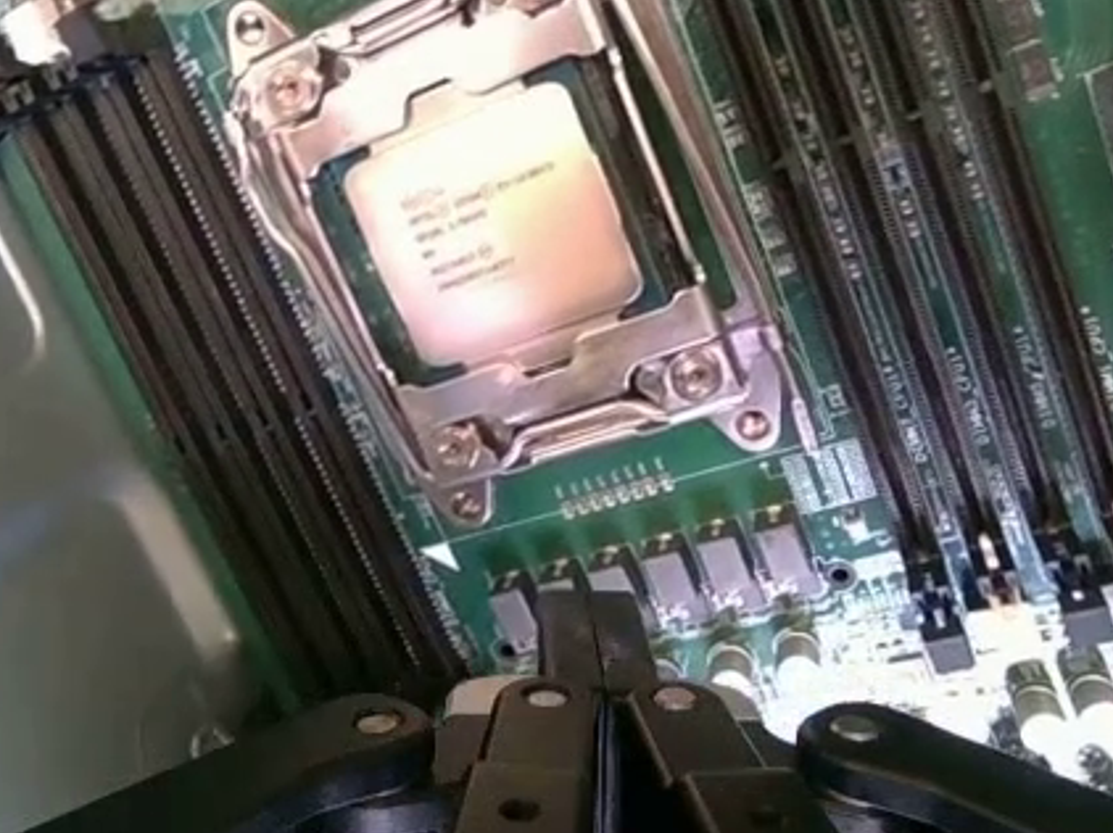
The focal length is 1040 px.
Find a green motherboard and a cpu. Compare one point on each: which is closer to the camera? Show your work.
Green motherboard: at (932, 40), depth ≈ 15.1 cm
Cpu: at (505, 235), depth ≈ 17.2 cm
Comparison: 15.1 < 17.2
Answer: green motherboard
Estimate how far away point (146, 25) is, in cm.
18.2
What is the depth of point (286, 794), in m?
0.093
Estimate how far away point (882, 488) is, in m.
0.174
